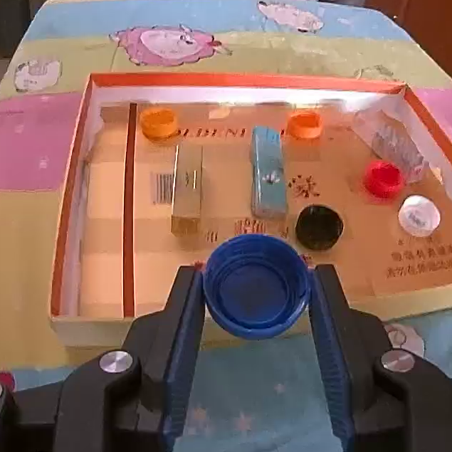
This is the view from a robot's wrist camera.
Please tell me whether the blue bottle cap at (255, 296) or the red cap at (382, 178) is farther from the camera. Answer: The more distant is the red cap.
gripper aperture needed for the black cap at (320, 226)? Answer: Approximately 3.1 centimetres.
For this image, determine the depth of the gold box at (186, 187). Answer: Roughly 27.5 centimetres.
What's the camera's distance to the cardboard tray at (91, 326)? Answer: That's 18.8 centimetres.
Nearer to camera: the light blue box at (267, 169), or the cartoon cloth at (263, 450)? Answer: The cartoon cloth is in front.
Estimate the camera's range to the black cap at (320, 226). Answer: Its depth is about 28.0 centimetres.
